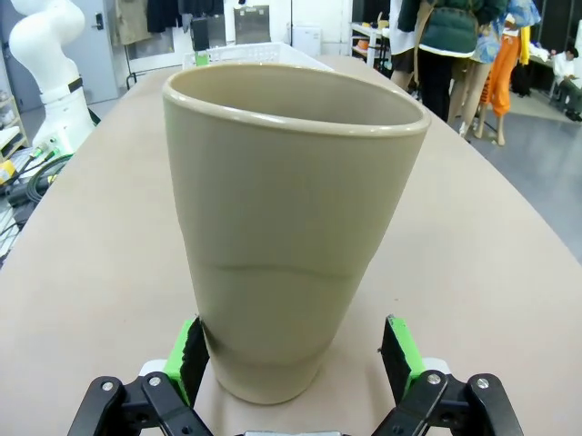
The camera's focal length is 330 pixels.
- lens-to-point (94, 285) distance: 23.8cm
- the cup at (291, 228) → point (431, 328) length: 17.9cm
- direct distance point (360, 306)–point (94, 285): 21.4cm
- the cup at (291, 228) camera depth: 7.8cm
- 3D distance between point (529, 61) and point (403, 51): 346.9cm
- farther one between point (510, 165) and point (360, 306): point (510, 165)
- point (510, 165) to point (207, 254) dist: 264.7cm
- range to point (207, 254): 9.2cm
